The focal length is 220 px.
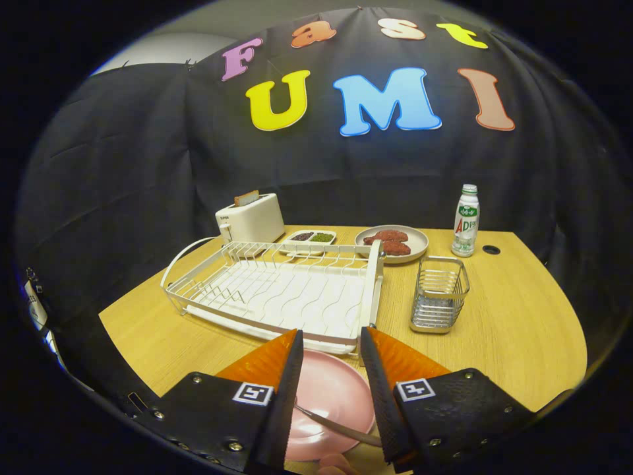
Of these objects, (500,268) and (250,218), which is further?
(250,218)

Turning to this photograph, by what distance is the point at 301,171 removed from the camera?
0.787 metres

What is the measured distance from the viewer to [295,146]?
0.755 meters

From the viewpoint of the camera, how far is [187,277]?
399 millimetres

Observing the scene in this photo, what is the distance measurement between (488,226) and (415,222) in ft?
0.906

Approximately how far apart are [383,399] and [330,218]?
0.776 m

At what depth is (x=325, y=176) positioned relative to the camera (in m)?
0.759

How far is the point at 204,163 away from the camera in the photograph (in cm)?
89.5

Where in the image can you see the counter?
(514, 330)

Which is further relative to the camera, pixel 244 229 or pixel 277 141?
pixel 277 141

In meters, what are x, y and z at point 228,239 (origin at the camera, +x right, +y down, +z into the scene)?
(-0.254, 0.003, 0.587)

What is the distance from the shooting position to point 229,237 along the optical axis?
1.918ft

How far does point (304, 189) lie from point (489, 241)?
68.0 cm

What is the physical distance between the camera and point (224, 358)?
0.856ft

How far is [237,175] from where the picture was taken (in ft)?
2.917

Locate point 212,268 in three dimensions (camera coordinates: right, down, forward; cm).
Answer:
(-29.5, 9.8, 55.7)

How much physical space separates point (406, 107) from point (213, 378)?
2.591ft

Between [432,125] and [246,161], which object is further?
[246,161]
